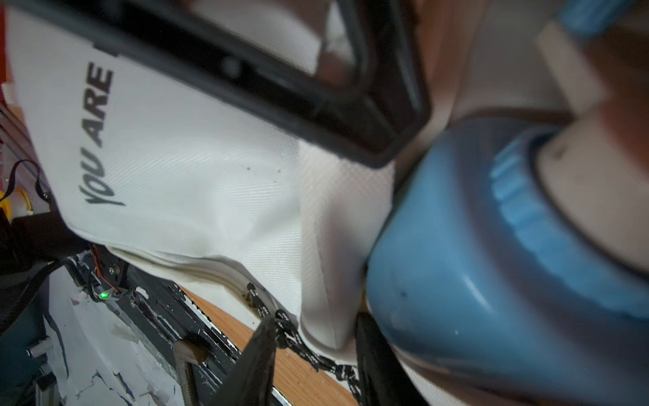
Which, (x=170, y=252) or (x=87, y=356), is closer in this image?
(x=170, y=252)

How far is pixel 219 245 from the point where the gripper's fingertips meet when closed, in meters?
0.078

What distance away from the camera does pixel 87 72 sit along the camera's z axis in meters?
0.099

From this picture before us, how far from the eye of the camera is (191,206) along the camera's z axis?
12.0 centimetres

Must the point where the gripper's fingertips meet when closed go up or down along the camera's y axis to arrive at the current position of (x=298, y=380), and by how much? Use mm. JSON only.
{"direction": "down", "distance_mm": 116}

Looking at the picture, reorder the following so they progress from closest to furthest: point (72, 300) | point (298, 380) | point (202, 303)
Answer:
point (298, 380) → point (202, 303) → point (72, 300)

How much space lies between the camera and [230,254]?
14.0 centimetres

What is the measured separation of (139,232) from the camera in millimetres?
151

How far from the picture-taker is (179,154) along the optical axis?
0.328ft

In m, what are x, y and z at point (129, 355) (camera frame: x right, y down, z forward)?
(-0.295, 0.229, 0.356)

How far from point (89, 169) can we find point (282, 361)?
0.713 feet

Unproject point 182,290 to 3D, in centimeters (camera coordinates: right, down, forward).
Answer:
(-16.6, 10.4, 27.8)

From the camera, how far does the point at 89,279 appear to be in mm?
335

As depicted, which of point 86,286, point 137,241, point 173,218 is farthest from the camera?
point 86,286

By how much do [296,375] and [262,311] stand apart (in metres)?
0.099

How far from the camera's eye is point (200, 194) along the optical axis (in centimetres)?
11.2

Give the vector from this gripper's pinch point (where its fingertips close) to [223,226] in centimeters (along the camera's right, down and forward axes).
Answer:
(-5.2, -3.7, 2.7)

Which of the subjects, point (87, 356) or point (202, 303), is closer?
point (202, 303)

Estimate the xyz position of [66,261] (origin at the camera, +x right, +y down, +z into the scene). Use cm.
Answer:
(-36.2, 8.4, 32.6)

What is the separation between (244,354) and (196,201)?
7.4 cm

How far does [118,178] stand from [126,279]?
0.290m

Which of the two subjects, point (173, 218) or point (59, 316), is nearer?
point (173, 218)

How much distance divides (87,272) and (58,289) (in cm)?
18.0

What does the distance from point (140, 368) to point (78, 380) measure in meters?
0.253

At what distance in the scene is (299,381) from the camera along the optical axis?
0.735 feet

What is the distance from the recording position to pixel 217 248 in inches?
5.60
